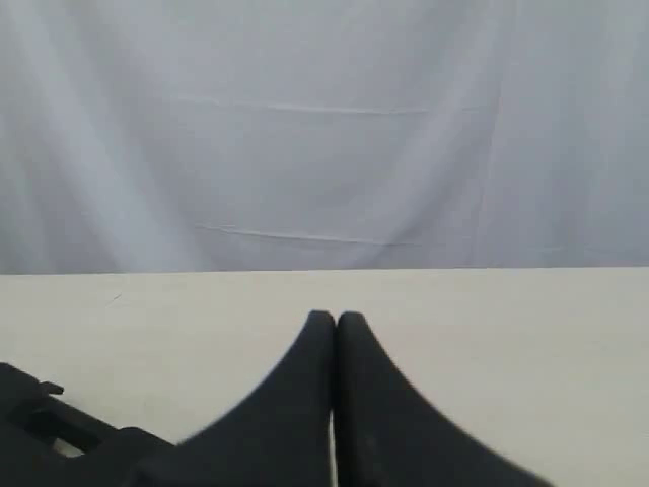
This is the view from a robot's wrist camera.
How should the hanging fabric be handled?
Pinch a loose fold and pull gently so it doesn't come down.
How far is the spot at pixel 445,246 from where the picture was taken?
101.8 centimeters.
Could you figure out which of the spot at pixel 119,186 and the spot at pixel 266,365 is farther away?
The spot at pixel 119,186.
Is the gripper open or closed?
It looks closed.
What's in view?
A pale tabletop, a whitish cloth hanging behind it, and the dark gripper in front.
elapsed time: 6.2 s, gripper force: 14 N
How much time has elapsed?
6.2 s
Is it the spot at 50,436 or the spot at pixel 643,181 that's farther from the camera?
The spot at pixel 643,181.
